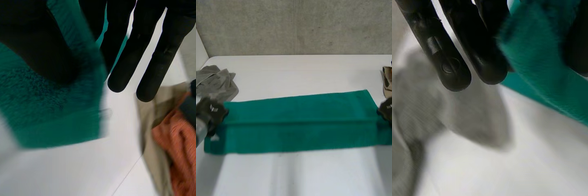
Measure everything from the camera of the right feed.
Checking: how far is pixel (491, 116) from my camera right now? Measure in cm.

About 28.3 cm.

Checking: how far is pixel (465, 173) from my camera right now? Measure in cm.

About 30.1 cm.

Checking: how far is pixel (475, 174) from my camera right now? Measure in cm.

About 29.0 cm.

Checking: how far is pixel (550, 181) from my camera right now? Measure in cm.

About 23.1 cm.

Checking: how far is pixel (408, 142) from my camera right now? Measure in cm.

About 35.5 cm.

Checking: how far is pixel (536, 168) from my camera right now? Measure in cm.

About 24.3 cm.

